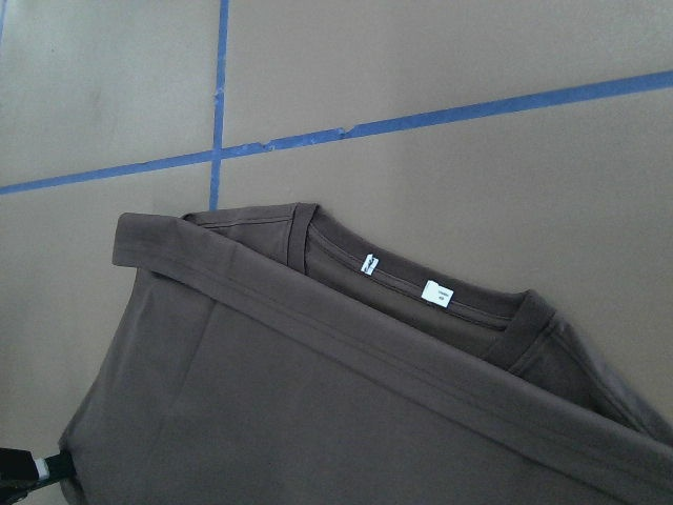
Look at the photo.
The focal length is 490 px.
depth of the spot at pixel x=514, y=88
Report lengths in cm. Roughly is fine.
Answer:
32
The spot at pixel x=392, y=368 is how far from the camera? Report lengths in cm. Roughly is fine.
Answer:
34
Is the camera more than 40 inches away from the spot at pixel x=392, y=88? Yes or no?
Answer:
no
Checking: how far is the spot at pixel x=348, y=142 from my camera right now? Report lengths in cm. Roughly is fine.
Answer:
38
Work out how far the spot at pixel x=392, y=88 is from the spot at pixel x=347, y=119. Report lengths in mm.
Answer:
41
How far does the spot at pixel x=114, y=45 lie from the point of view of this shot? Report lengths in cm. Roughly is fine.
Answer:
53
